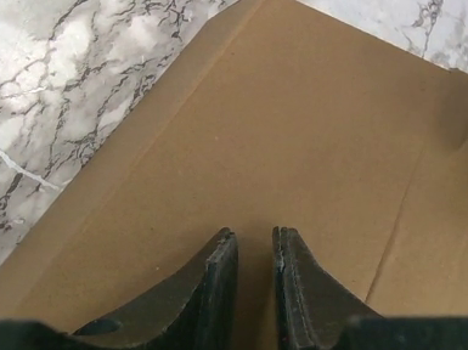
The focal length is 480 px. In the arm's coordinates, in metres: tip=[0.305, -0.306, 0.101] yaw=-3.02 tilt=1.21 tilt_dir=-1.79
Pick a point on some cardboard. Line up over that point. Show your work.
Cardboard: pixel (288, 118)
Going straight down, the gripper lands at: (245, 239)
Gap right in the picture ≈ 0.023 m
Gap up in the picture ≈ 0.047 m
Picture right, in the arm's axes = (cos(yaw), sin(yaw)) = (cos(-3.02), sin(-3.02)) = (-0.993, -0.121)
Picture up, in the arm's axes = (-sin(yaw), cos(yaw)) = (0.121, -0.993)
Move = gap right × picture right + gap up × picture up = 0.023 × (-0.993, -0.121) + 0.047 × (0.121, -0.993) = (-0.017, -0.049) m
Target = tip + move = (0.305, -0.306) + (-0.017, -0.049) = (0.288, -0.355) m
Length of the move = √((-0.017)² + (-0.049)²) = 0.052 m
Lined up already (within 0.02 m)? 0.052 ≥ 0.02, so no
